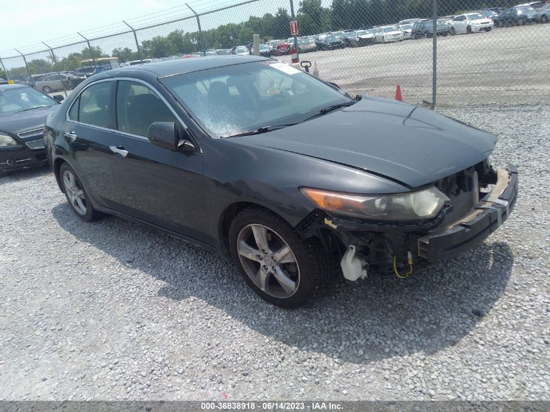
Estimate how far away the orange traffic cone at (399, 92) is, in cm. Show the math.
Edge pixels: (398, 84), (400, 101)
Actual size ≈ 33.1 cm
Size in pixels = √((400 - 398)² + (101 - 84)²) = 17 px
Focal length ≈ 440 px
Depth = focal length × actual size / size in pixels = 440 × 33.1 / 17 = 856.7 cm
